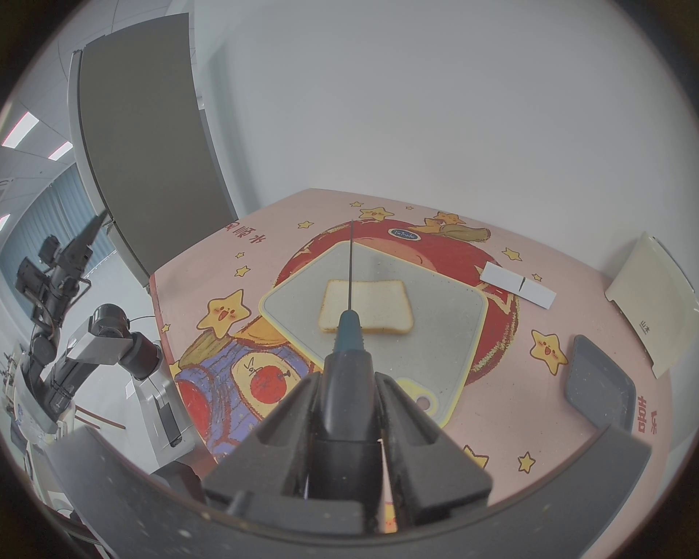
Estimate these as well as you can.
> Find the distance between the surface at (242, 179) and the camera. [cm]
84.0 centimeters.
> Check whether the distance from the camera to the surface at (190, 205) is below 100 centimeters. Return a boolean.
true
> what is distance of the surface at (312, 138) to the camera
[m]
Around 0.488 meters.
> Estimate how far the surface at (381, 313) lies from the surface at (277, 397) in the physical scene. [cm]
Looks like 13.4 centimeters.
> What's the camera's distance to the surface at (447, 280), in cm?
I'd say 24.3 centimeters.
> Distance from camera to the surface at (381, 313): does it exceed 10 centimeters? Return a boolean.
true
